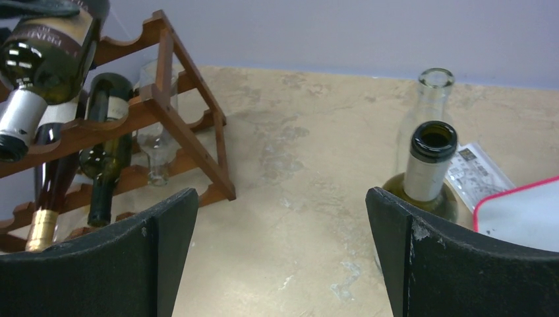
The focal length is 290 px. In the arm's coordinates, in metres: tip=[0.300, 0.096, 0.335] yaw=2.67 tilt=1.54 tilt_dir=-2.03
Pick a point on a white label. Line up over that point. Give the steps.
White label: pixel (424, 176)
Where the gripper would land: (343, 309)
Offset right in the image: about 0.088 m
Offset up in the image: about 0.039 m
Image right, in the arm's axes = (cos(yaw), sin(yaw)) = (cos(2.67), sin(2.67)) = (-0.891, 0.454)
Image up, in the arm's axes = (-sin(yaw), cos(yaw)) = (-0.454, -0.891)
Move = offset right * image right + offset up * image up = 0.088 * (-0.891, 0.454) + 0.039 * (-0.454, -0.891) = (-0.096, 0.005) m
Goal = tip + move = (0.300, 0.096) + (-0.096, 0.005) = (0.204, 0.101) m
Distance to move = sqrt((-0.096)^2 + 0.005^2) = 0.096 m
Lined up before moving (within 0.02 m)? 0.096 >= 0.02, so no
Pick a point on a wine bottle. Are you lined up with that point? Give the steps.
Wine bottle: pixel (47, 49)
Where the gripper would land: (343, 309)
Offset right in the image: about -0.244 m
Offset up in the image: about 0.190 m
Image right, in the arm's axes = (cos(yaw), sin(yaw)) = (cos(2.67), sin(2.67)) = (-0.891, 0.454)
Image up, in the arm's axes = (-sin(yaw), cos(yaw)) = (-0.454, -0.891)
Move = offset right * image right + offset up * image up = -0.244 * (-0.891, 0.454) + 0.190 * (-0.454, -0.891) = (0.131, -0.280) m
Goal = tip + move = (0.300, 0.096) + (0.131, -0.280) = (0.431, -0.184) m
Distance to move = sqrt(0.131^2 + (-0.280)^2) = 0.309 m
Lined up (within 0.02 m)? 0.309 >= 0.02, so no
